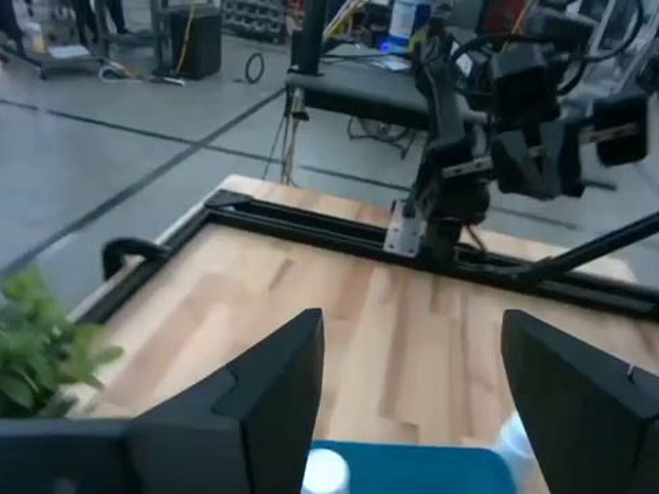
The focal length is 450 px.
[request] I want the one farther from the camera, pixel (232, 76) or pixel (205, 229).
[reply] pixel (232, 76)
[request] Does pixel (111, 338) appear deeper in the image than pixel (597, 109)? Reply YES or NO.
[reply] YES
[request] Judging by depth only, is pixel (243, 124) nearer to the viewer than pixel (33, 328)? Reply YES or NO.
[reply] NO
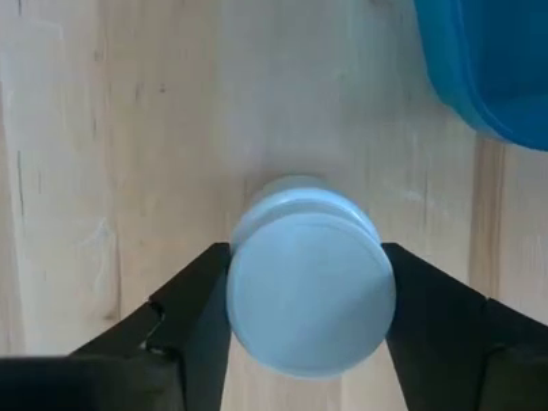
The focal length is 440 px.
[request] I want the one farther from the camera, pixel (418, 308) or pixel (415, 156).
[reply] pixel (415, 156)
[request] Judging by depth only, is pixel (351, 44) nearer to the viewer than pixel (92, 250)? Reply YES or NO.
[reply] YES
